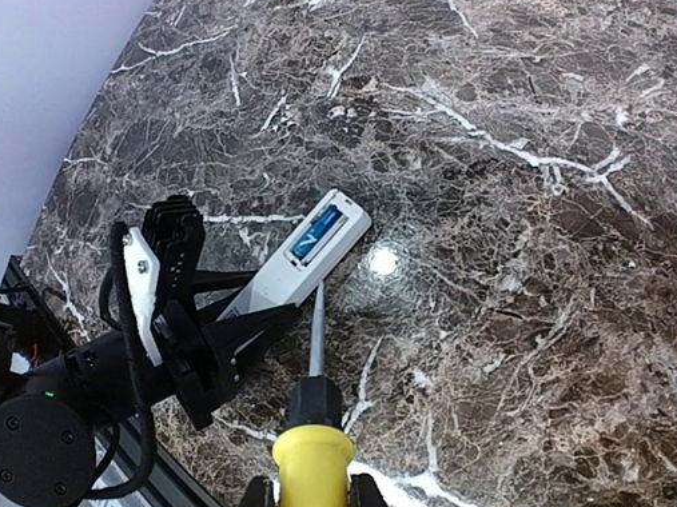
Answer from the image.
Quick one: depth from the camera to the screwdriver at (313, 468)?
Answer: 8.6 centimetres
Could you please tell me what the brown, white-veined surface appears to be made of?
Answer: Marble or marble-look stone
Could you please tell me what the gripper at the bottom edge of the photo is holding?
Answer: It is holding a screwdriver with a yellow and black handle.
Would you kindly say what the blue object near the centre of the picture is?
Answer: A battery
